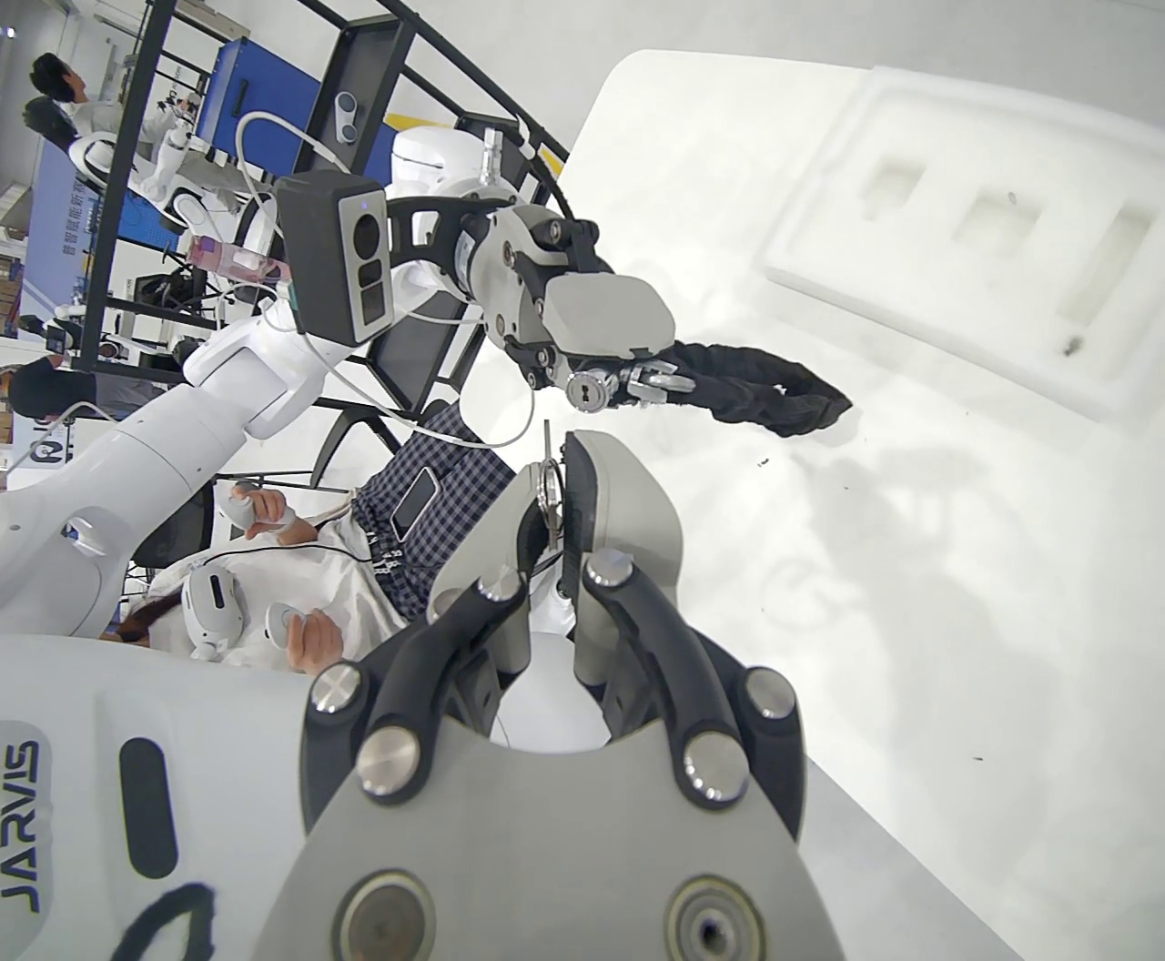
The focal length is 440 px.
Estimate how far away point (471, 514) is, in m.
0.789
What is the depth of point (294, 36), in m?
2.886
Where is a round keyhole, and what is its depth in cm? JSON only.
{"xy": [583, 391], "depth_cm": 17.8}
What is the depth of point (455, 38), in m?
1.880
